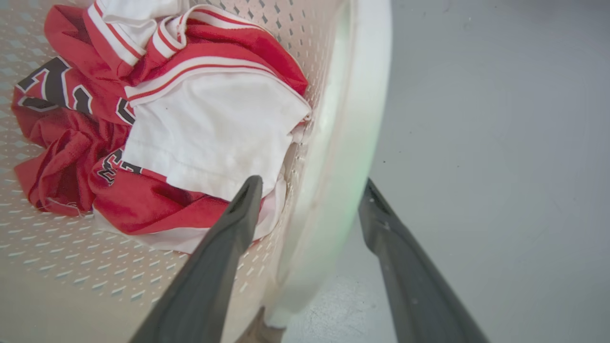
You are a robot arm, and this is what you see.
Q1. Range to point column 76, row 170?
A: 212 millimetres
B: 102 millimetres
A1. A

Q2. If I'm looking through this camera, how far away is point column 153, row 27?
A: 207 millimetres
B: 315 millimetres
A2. A

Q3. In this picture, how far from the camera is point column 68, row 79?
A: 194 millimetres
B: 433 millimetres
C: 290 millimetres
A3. A

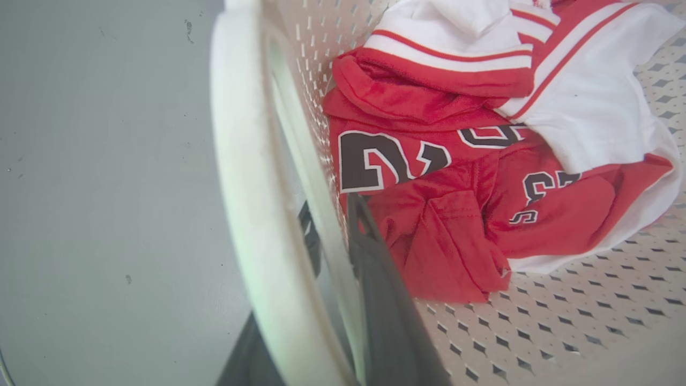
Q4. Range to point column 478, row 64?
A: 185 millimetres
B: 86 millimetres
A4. A

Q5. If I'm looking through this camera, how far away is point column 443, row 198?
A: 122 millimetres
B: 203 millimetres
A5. B

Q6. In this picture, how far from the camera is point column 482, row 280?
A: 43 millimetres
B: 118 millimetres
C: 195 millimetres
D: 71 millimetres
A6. C

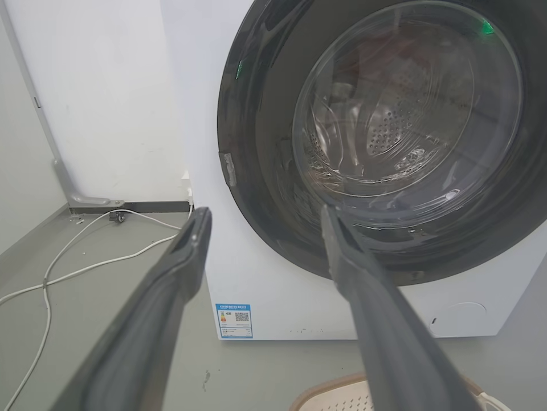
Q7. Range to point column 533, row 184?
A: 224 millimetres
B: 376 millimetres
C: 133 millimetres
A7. B

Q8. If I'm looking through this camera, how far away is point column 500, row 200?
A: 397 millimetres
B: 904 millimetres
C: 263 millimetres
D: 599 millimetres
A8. A

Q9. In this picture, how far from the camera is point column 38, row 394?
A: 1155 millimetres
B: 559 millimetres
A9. B

